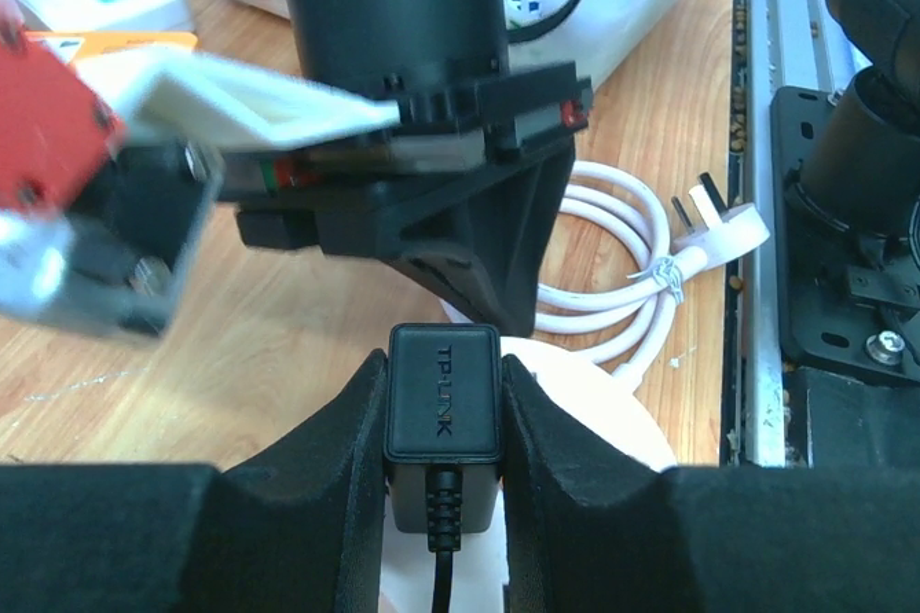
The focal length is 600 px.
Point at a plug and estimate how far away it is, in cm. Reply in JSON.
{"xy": [442, 441], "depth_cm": 12.1}
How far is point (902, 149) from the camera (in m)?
0.234
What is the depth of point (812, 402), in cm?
23.0
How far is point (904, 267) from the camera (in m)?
0.263
